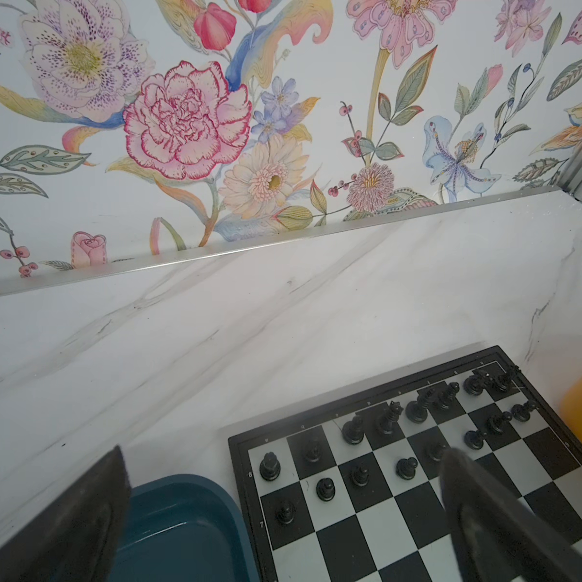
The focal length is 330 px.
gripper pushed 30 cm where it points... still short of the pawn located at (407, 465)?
no
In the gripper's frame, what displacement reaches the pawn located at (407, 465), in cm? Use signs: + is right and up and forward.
10.6, -16.5, 11.9
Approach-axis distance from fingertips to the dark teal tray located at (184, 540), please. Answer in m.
0.086
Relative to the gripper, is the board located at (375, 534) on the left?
no
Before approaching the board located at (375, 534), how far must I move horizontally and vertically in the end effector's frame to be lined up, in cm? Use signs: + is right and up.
7.3, -19.4
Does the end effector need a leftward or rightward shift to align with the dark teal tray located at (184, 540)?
left
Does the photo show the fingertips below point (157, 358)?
yes
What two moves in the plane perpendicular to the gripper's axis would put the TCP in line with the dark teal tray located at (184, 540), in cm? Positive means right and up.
-7.8, -20.0
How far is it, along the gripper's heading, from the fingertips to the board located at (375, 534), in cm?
8.5
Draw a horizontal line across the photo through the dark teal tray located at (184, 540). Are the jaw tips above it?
yes
